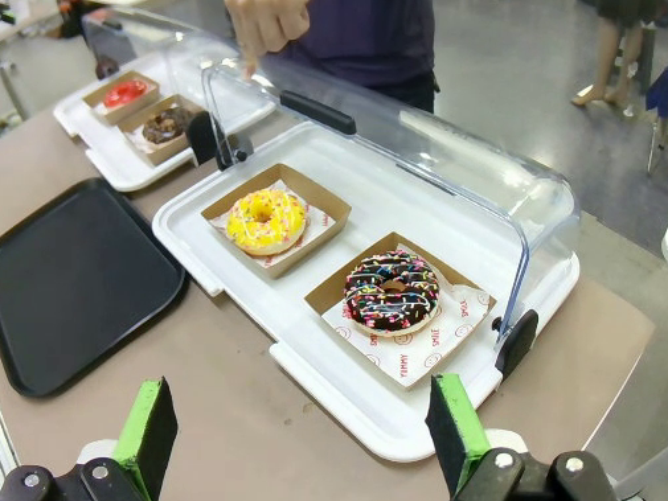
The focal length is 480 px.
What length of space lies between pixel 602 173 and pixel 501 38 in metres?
1.526

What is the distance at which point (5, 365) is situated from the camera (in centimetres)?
47.0

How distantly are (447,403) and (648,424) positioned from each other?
54.70 inches

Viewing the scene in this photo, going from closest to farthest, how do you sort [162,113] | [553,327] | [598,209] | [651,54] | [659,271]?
[553,327], [162,113], [659,271], [598,209], [651,54]

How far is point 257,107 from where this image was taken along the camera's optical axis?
0.589 m

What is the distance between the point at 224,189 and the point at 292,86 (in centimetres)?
22.6

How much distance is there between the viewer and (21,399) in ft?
1.478

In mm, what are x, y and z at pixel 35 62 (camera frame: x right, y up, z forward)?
(-2411, 1497, 3112)

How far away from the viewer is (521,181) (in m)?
0.348

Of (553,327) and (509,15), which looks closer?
(553,327)

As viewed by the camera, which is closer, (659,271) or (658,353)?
(658,353)

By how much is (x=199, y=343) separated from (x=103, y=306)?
0.148m

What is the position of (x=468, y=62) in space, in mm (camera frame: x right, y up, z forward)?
(841, 1162, 2734)

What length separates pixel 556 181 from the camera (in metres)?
0.358

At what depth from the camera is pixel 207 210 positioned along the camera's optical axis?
0.582 m

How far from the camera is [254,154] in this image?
2.180 feet

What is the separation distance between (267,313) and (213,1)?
1.829m

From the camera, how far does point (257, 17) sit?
388mm

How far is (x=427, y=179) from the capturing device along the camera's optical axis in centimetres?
34.8

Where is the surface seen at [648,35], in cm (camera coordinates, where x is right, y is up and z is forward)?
(169.2, 114.0, 197.9)

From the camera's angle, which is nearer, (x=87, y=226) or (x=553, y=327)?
(x=553, y=327)

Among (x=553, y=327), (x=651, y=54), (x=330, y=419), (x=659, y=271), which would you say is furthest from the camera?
(x=651, y=54)

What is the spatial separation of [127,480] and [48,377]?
0.482m
